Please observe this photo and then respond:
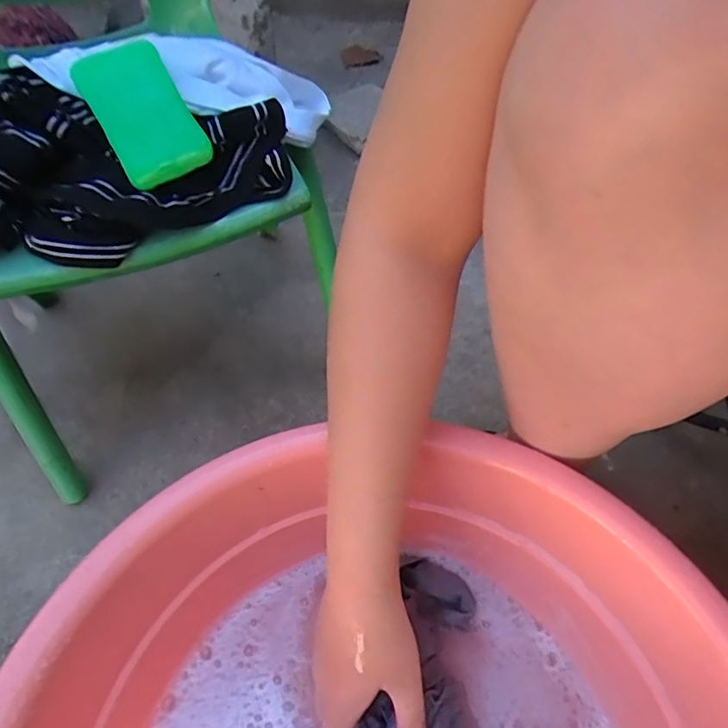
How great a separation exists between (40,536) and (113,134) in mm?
388

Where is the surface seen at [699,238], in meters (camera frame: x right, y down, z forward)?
(0.107, -0.040, 0.168)

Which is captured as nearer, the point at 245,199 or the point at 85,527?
the point at 245,199

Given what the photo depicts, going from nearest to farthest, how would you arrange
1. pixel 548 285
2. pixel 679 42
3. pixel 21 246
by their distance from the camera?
pixel 679 42
pixel 548 285
pixel 21 246

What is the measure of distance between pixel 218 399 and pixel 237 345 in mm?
81

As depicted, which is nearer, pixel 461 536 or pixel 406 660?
pixel 406 660

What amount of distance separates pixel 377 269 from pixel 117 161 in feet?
0.715

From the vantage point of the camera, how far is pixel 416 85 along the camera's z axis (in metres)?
0.247

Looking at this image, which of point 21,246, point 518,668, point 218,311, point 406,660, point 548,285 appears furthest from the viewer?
point 218,311

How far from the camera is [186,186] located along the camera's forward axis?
384 mm

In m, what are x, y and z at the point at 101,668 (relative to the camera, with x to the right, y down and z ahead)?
(-0.168, 0.194, 0.337)

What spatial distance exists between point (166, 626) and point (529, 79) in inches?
15.80

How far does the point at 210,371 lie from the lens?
643 millimetres

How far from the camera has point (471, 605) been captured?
447 millimetres

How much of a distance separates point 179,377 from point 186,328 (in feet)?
0.267

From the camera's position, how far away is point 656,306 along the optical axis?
190 millimetres

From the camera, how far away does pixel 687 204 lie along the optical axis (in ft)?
0.530

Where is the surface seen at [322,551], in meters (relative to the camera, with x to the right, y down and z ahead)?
(-0.037, 0.166, 0.468)

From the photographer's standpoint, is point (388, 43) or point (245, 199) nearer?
point (245, 199)

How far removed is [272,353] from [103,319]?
0.228 metres

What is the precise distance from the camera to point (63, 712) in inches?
12.41

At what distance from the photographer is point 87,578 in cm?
33.8

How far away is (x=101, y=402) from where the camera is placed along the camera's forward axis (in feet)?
2.056
